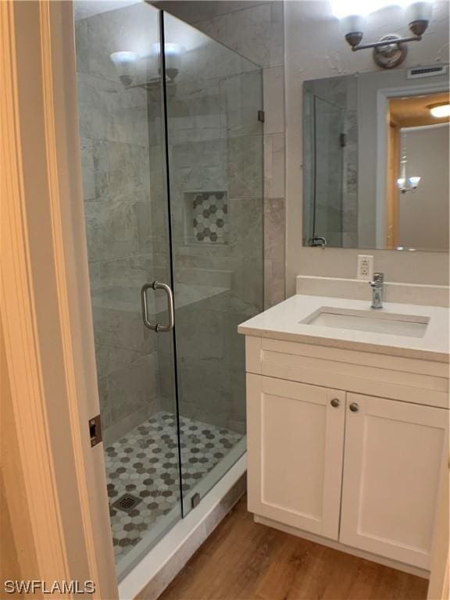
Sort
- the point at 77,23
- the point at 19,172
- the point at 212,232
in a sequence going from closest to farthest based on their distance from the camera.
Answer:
the point at 19,172, the point at 77,23, the point at 212,232

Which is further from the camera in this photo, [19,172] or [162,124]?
[162,124]

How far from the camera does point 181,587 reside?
5.68 feet

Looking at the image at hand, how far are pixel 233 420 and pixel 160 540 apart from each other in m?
0.83

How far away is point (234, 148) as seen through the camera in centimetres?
236

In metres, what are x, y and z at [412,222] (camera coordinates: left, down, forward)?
(-0.82, -0.34, 2.03)

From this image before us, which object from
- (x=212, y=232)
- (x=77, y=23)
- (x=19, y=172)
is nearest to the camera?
(x=19, y=172)

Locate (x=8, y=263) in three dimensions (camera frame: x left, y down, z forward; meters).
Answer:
(0.36, -0.06, 0.78)

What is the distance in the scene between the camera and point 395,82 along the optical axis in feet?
6.47

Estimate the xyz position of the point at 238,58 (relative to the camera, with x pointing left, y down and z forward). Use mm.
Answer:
(-66, -1167, 2246)

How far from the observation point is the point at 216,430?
2506 mm

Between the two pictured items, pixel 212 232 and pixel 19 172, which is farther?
pixel 212 232

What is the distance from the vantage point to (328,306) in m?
2.13

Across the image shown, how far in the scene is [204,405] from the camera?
247cm

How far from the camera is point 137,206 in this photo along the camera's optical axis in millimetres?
2287

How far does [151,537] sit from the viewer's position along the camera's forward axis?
1.84 metres

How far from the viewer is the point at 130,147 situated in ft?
7.43

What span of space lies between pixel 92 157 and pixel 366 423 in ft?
5.39

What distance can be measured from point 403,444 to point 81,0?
2224 millimetres

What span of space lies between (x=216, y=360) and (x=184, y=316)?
392 millimetres

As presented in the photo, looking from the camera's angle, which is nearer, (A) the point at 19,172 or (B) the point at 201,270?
(A) the point at 19,172

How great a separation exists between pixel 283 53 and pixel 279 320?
130 centimetres

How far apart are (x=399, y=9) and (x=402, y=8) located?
0.04 feet
